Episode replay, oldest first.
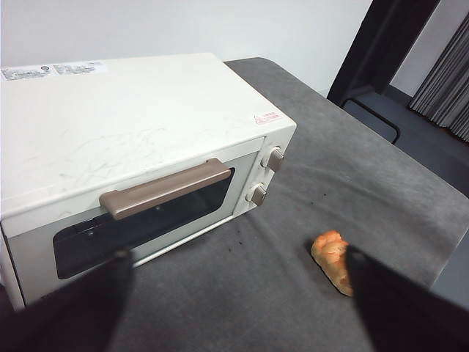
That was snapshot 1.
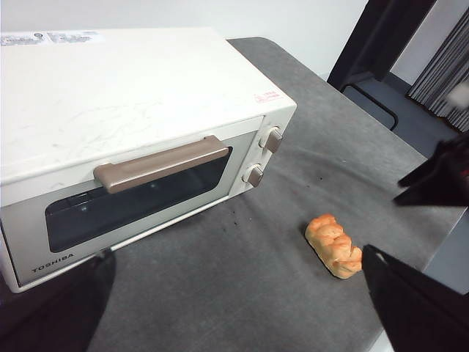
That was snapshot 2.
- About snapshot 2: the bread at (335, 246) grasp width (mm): 58
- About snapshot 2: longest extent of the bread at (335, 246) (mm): 103
